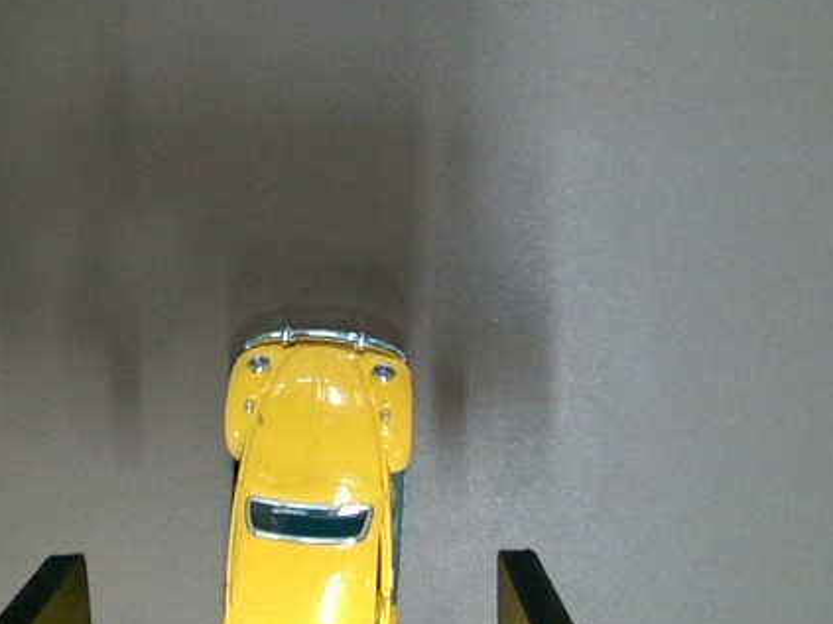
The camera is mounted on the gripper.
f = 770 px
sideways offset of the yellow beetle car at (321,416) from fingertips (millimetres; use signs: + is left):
-6
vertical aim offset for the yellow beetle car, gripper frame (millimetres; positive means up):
+30
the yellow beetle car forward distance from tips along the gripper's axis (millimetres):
12
